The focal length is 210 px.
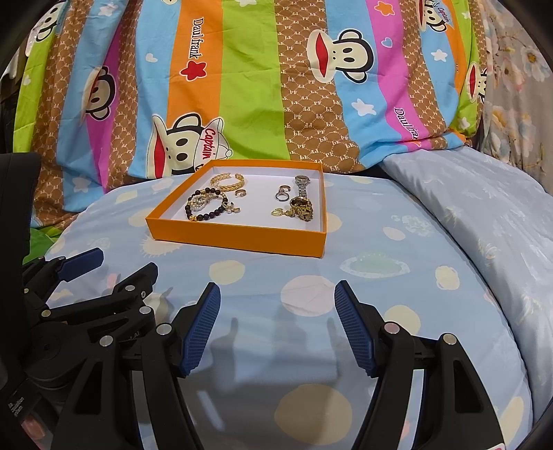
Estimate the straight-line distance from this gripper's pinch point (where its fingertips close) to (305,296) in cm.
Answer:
5.4

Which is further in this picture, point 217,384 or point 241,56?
point 241,56

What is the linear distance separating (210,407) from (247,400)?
26mm

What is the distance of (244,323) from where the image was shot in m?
0.155

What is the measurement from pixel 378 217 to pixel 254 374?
24.2cm

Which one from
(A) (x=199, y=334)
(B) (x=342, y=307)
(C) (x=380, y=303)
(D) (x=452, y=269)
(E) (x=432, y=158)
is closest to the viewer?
(A) (x=199, y=334)

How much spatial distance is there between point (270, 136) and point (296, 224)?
0.897ft

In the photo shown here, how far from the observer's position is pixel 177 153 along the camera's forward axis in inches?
16.29

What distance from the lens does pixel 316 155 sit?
418mm

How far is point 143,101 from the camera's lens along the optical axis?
1.279ft

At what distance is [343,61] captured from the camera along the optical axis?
16.53 inches

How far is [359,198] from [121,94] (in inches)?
28.18

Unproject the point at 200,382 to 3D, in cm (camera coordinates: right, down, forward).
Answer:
(-5.3, 10.2, 11.4)

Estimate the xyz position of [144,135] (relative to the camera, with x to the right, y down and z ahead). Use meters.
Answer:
(-0.336, -0.247, 0.425)

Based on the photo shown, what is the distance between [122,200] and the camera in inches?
12.86

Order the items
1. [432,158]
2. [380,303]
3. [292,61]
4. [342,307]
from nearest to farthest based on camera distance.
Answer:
1. [342,307]
2. [380,303]
3. [432,158]
4. [292,61]

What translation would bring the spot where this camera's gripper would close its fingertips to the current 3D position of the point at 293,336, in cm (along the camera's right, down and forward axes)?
(1.1, 4.0, 1.6)

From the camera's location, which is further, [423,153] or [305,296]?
[423,153]

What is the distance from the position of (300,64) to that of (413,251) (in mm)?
493

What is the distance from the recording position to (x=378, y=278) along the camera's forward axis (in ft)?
0.606

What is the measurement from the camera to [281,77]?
416 mm

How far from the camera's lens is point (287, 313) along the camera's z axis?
0.531 feet

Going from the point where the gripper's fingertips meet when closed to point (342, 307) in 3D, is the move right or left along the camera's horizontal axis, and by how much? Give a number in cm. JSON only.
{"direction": "right", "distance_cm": 3.2}

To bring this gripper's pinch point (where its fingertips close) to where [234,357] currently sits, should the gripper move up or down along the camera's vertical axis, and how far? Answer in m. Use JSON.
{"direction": "down", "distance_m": 0.052}

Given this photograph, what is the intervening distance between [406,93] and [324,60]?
270 mm

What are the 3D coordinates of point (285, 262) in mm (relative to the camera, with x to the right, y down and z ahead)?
(7, 29, 207)

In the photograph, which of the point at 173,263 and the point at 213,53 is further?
the point at 213,53
